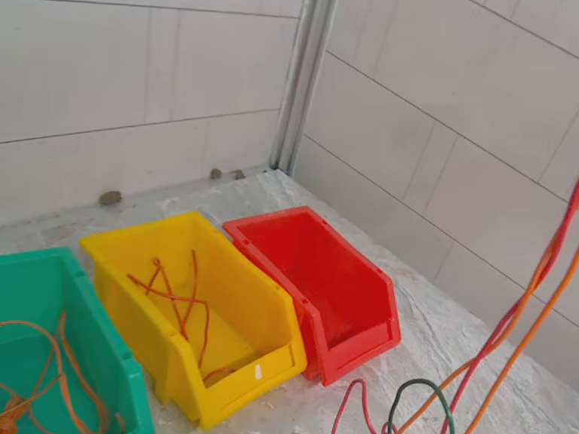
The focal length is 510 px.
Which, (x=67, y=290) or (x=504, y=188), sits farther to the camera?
(x=504, y=188)

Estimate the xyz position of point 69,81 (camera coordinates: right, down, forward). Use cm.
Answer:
(-21.0, -11.6, 57.4)

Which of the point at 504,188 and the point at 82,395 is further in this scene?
the point at 504,188

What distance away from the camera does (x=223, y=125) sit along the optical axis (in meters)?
0.740

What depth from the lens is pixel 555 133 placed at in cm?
58.7

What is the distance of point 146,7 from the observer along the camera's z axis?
1.956 feet

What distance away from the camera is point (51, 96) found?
569 millimetres

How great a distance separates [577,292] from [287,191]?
0.423 meters

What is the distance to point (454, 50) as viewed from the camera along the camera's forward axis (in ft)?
2.148

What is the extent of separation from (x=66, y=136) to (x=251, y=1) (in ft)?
0.858

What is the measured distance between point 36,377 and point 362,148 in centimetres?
51.3

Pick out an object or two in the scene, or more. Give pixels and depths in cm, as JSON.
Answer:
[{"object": "yellow bin", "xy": [242, 389], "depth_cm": 40.9}, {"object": "red bin", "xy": [360, 339], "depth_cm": 48.5}]

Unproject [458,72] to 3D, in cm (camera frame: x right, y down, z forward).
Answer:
(21.6, -16.6, 65.7)

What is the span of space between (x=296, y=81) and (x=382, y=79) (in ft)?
0.441

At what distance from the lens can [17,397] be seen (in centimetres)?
38.6

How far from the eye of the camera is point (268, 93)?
77.2 cm

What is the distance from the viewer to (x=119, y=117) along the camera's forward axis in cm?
62.9

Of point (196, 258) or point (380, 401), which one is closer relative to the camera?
point (380, 401)
